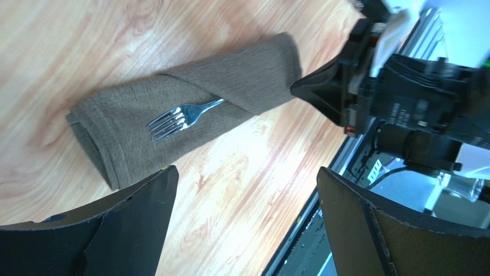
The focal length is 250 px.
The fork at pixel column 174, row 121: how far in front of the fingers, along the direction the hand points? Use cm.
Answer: 9.6 centimetres or so.
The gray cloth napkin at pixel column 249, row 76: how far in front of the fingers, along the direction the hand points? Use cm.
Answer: 15.3 centimetres or so.
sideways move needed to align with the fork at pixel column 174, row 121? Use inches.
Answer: Best guess: 3.0 inches left.
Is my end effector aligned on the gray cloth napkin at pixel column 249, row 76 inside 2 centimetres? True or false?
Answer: False
